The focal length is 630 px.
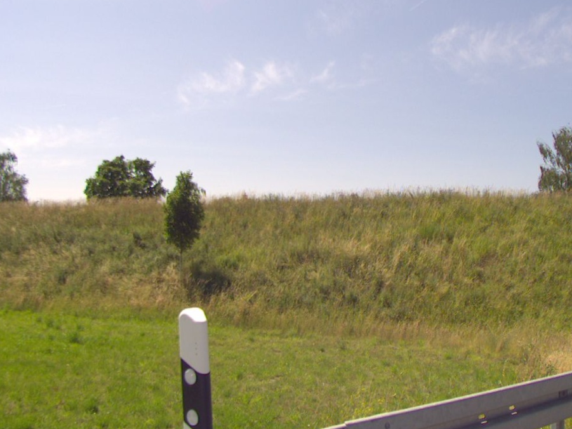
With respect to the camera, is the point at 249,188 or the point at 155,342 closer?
the point at 155,342

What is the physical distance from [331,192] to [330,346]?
51.5ft

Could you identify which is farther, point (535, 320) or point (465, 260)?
point (465, 260)

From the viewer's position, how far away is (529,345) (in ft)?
75.1

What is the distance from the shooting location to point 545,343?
2334cm

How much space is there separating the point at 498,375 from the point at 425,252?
1343 cm

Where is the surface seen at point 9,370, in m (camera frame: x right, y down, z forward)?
(-7.43, 4.05, 17.19)

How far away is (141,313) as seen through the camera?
30024mm

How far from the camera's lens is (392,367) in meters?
18.8

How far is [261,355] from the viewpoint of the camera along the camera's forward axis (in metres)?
20.7

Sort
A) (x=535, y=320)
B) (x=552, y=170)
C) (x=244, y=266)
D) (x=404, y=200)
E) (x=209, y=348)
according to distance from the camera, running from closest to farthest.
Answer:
(x=209, y=348) → (x=535, y=320) → (x=244, y=266) → (x=404, y=200) → (x=552, y=170)

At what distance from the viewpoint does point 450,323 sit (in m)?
26.5

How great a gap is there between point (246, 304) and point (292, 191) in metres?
11.6

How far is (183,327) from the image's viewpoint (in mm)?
28040

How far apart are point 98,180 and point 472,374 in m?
46.3

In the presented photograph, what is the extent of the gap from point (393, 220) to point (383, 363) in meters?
15.1

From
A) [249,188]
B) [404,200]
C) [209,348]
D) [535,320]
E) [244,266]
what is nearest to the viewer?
[209,348]

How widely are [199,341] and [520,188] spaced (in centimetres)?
2162

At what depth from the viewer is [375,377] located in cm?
1743

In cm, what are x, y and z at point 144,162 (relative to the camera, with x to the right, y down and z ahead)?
(-1336, -473, 6130)

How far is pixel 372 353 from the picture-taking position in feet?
73.0

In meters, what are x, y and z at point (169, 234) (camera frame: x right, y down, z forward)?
(-5.97, 1.02, 32.85)

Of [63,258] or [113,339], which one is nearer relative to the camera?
[113,339]
